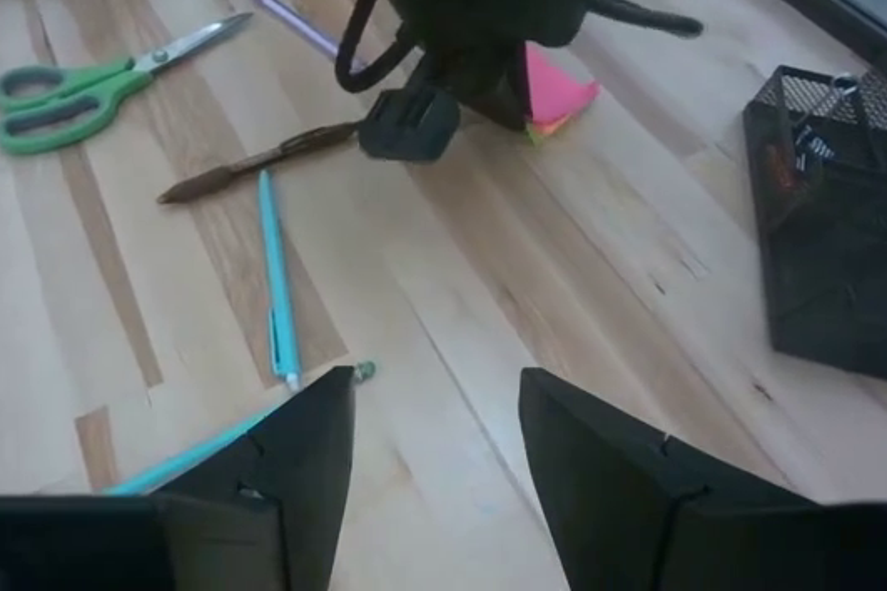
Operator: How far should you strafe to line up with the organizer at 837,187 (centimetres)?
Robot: 26.3 cm to the right, more or less.
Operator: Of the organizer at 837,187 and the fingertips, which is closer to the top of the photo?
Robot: The organizer at 837,187 is nearer the top of the photo than the fingertips.
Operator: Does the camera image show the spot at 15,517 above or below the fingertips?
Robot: In the camera image, the spot at 15,517 is below the fingertips.
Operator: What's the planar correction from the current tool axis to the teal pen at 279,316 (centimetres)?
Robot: The gripper should go 6.8 cm to the left and 5.6 cm down.
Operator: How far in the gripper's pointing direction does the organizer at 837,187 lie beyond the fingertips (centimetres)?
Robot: 23.3 cm ahead.
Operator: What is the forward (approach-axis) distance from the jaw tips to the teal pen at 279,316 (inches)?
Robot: About 6.7 in.
